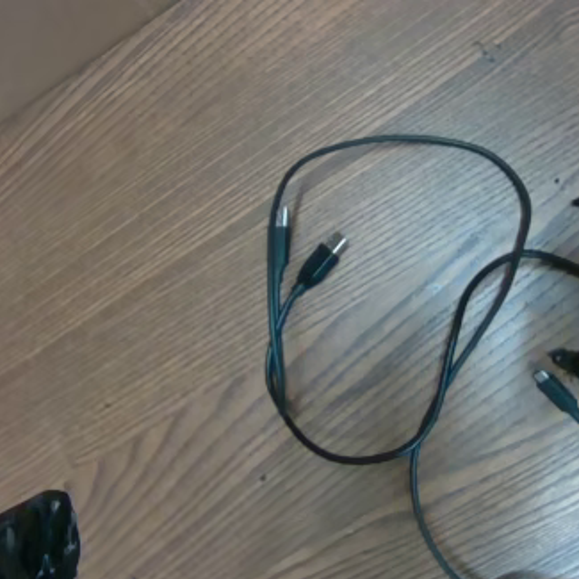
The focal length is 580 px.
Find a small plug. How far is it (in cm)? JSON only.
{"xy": [321, 260], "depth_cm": 37.6}
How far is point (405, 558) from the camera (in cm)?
36.3
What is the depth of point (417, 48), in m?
0.383
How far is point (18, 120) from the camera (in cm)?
42.4
